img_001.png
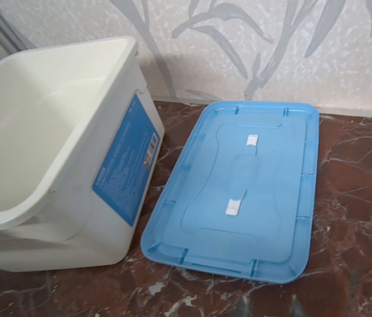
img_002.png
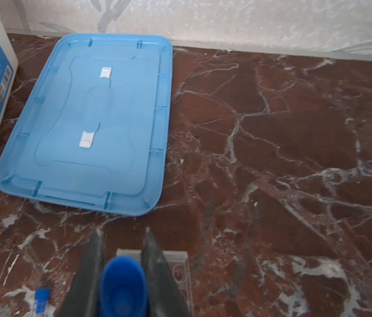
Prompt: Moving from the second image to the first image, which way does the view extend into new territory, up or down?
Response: up

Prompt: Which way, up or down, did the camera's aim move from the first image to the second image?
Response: down

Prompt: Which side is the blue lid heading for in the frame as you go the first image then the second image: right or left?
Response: left

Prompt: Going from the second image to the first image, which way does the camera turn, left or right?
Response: left

